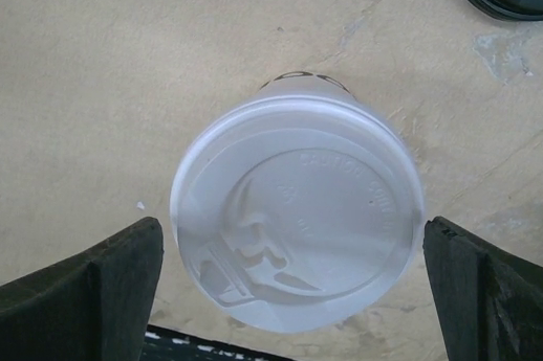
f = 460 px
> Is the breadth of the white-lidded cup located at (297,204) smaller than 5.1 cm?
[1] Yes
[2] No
2
